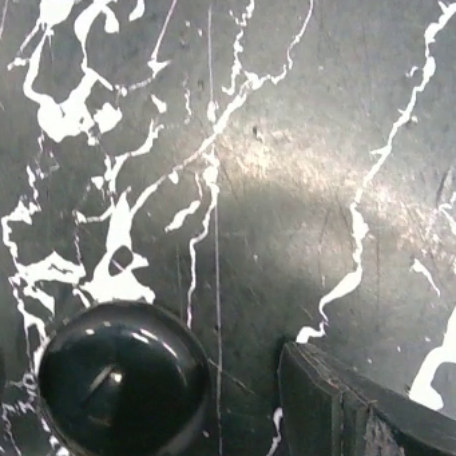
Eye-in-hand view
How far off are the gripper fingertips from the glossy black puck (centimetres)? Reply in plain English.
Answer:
1.2cm in a straight line.
